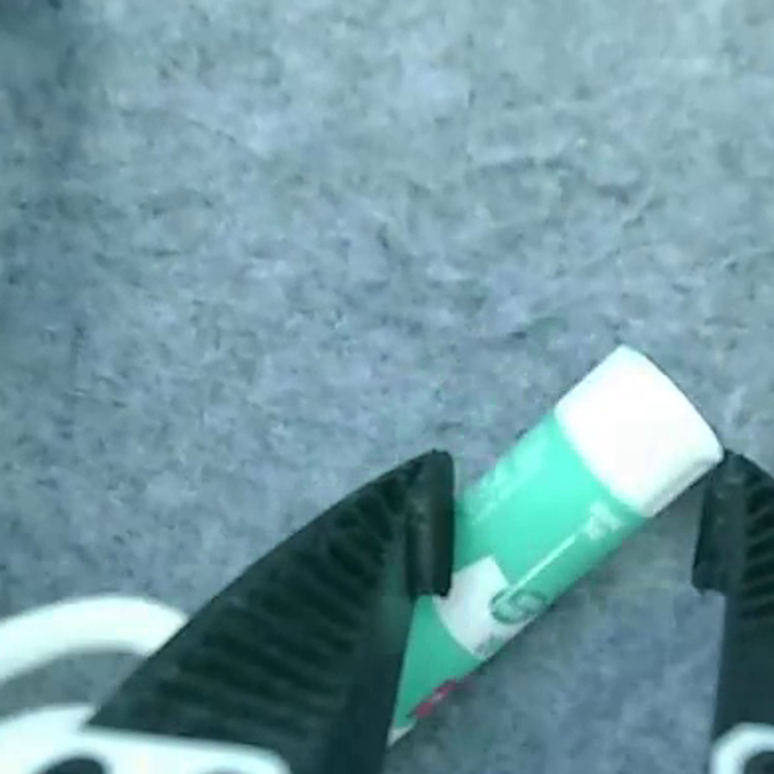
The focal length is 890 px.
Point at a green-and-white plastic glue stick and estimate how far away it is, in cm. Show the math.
Location: (547, 538)
Edges: (466, 488), (559, 595)
Span in the image = √((559 − 466)² + (595 − 488)²) = 142 px
Actual span ≈ 2.0 cm
Depth = focal length × actual span ÷ span in the image = 890 × 2.0 ÷ 142 = 12.5 cm
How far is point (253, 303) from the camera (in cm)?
13.7
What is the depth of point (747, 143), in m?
0.120
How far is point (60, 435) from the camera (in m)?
0.146
